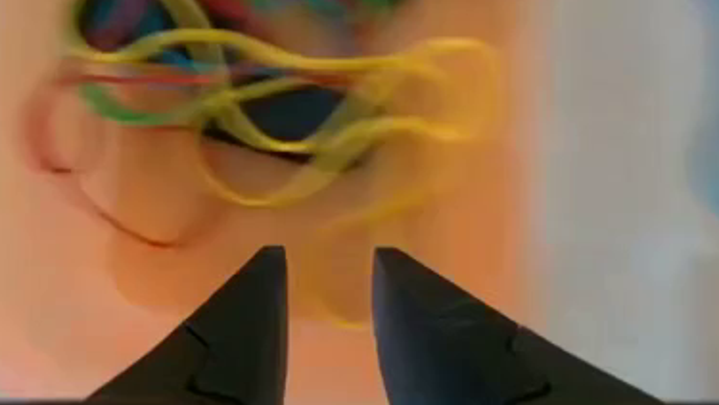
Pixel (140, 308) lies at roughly 20 cm from the camera.
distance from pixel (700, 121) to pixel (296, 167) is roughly 13 cm
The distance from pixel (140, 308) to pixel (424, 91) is 11 cm.
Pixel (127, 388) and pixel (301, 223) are 14 cm apart.
